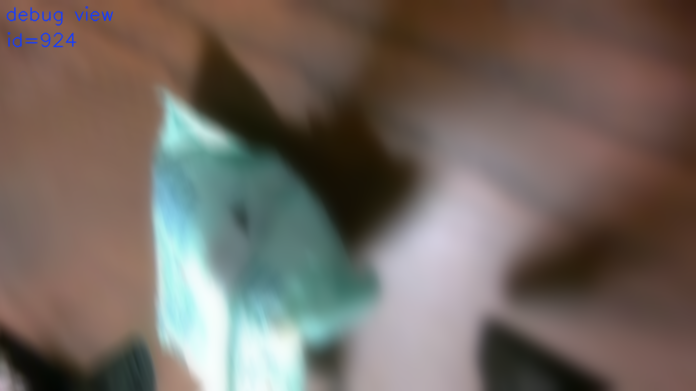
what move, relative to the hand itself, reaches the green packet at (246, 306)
Left by 1.1 cm, up by 2.0 cm, back by 0.4 cm.

